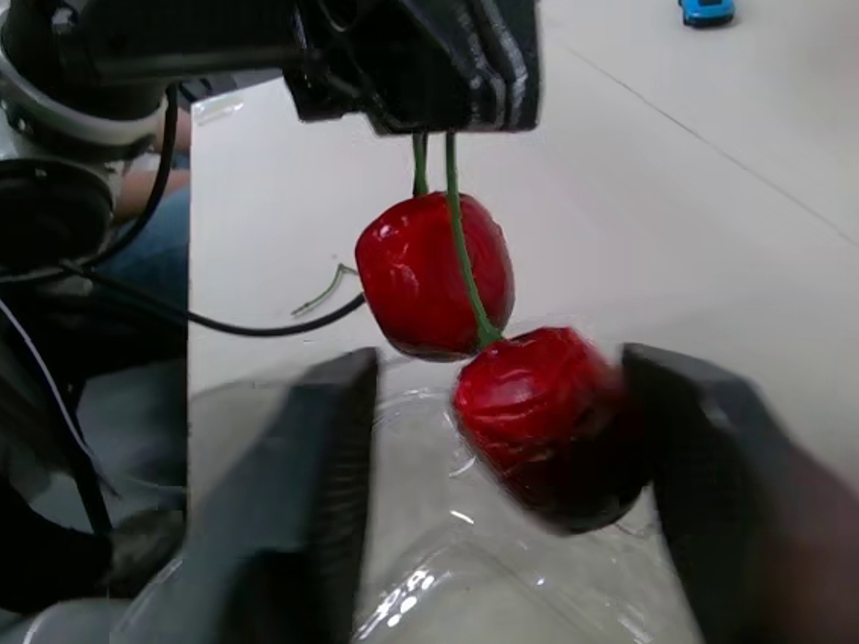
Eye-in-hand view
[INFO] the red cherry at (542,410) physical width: 31 mm
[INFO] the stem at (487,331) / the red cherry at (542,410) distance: 20 mm
